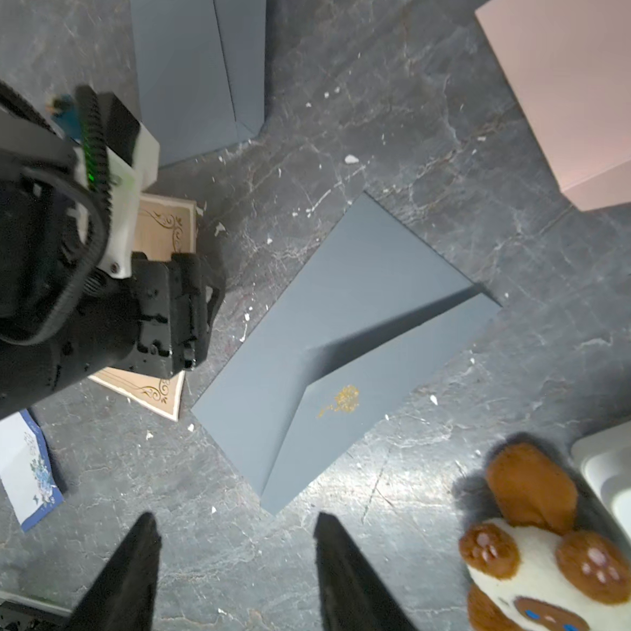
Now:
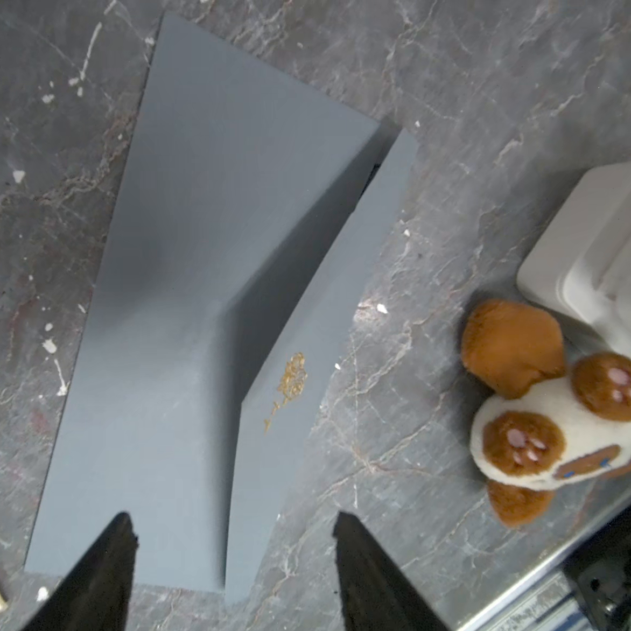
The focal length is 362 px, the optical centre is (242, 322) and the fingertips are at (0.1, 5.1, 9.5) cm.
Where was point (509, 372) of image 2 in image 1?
[514, 502]
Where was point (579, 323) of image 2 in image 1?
[607, 513]
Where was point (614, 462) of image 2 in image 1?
out of view
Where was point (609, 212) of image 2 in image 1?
out of view
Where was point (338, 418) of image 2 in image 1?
[375, 451]
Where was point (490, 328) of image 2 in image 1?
[513, 461]
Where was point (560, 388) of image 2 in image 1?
[549, 540]
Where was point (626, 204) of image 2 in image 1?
out of view
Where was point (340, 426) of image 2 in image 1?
[374, 458]
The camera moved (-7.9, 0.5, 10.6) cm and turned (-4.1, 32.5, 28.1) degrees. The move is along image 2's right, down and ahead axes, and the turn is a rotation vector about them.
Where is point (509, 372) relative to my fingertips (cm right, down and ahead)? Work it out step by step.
In image 1: (514, 502)
Lens distortion: small
Corrected for the turn = (514, 502) rotated by (4.1, -32.5, -28.1) degrees = (305, 365)
Disparity in x = 305 − 509 = -204 px
Pixels from centre = 305 − 242 = 63 px
Depth = (focal length × move right − pixels from centre × move ahead) ÷ disparity = (362 × (-7.9) − 63 × 10.6) ÷ (-204) = (-2859.8 − 667.8) ÷ (-204) = -3527.6 ÷ (-204) = 17.3 cm
Right of the camera ≈ 12.8 cm
Down from the camera ≈ 2.2 cm
From the fingertips = (right, down, depth) − fingertips = (12.8, 2.2, 17.3) − (0.1, 5.1, 9.5) = (12.7, -2.9, 7.8) cm
Would closing now pinch that exact spot? no
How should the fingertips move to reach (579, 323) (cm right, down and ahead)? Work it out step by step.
In image 1: (607, 513)
Lens distortion: small
Corrected for the turn = (607, 513) rotated by (4.1, -32.5, -28.1) degrees = (350, 338)
Disparity in x = 350 − 579 = -229 px
Pixels from centre = 350 − 242 = 108 px
Depth = (focal length × move right − pixels from centre × move ahead) ÷ disparity = (362 × (-7.9) − 108 × 10.6) ÷ (-229) = (-2859.8 − 1144.8) ÷ (-229) = -4004.6 ÷ (-229) = 17.5 cm
Right of the camera = (x − centre x) × depth ÷ focal length = (579 − 242) × 17.5 ÷ 362 = 16.3 cm
Down from the camera = (y − centre y) × depth ÷ focal length = (323 − 322) × 17.5 ÷ 362 = 0.0 cm
From the fingertips = (right, down, depth) − fingertips = (16.3, 0.0, 17.5) − (0.1, 5.1, 9.5) = (16.2, -5.1, 8.0) cm
Would closing now pinch that exact spot? no
